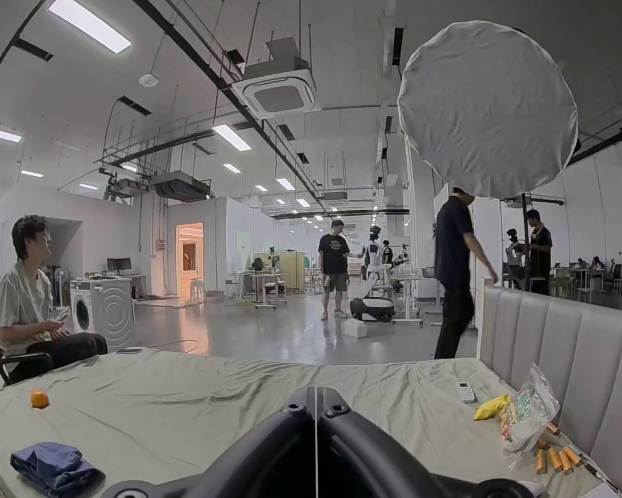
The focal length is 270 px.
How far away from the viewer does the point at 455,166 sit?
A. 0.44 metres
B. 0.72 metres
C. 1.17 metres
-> C
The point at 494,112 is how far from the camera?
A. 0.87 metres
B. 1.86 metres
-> A
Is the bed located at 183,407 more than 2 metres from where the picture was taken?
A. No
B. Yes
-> A
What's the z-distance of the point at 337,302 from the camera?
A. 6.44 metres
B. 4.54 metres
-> B
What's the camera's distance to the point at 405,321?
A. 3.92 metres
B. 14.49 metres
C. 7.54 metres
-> A
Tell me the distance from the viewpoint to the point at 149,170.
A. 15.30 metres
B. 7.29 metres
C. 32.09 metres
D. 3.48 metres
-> B
